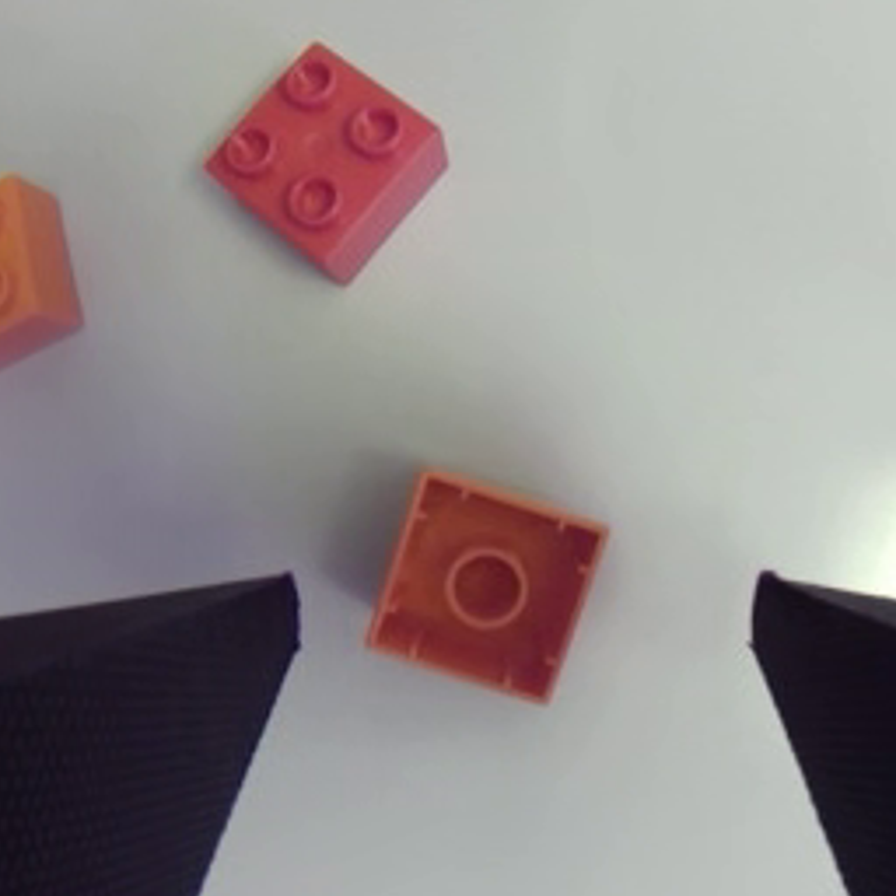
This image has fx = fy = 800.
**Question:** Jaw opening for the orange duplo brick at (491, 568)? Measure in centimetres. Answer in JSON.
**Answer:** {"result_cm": 3.0}

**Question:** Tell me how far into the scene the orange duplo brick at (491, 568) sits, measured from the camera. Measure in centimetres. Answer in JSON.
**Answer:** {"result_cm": 12.6}

